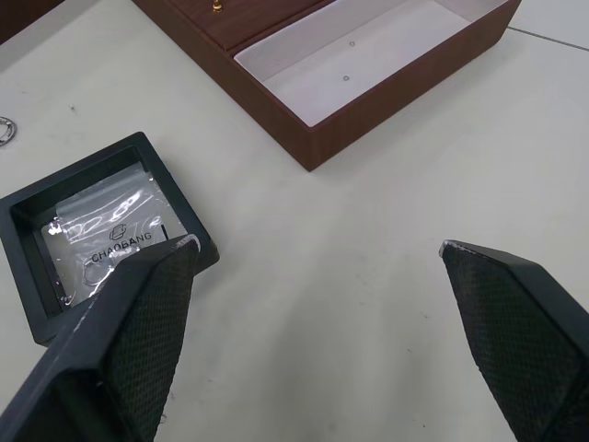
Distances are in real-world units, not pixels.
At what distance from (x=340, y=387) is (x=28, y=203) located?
5.62 inches

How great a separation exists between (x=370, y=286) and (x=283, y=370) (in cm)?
4.6

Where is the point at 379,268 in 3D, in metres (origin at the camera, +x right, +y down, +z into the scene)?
(0.035, 0.020, 0.146)

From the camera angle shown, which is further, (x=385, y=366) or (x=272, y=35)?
(x=272, y=35)

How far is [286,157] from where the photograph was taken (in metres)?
0.174

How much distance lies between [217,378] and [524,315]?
0.100 m

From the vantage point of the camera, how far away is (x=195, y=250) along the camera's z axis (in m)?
0.101

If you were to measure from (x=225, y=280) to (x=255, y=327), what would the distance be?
2.3 cm

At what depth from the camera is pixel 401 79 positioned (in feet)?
0.525

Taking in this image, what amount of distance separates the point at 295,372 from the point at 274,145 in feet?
0.342

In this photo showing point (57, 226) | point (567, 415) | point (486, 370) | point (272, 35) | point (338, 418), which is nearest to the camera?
point (567, 415)

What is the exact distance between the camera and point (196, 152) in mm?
181

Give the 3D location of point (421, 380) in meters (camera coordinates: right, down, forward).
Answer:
(0.044, 0.056, 0.124)

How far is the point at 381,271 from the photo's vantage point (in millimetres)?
146

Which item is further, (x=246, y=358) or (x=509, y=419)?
(x=246, y=358)

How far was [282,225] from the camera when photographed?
6.18 inches

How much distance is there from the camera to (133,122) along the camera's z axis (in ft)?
0.627

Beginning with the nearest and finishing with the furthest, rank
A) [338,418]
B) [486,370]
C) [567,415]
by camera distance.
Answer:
[567,415] < [486,370] < [338,418]

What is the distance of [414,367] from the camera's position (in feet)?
0.414

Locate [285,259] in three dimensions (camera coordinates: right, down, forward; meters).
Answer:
(-0.003, 0.016, 0.149)

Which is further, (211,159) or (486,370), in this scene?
(211,159)

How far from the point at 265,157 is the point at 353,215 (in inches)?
2.11

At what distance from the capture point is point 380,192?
0.164 meters
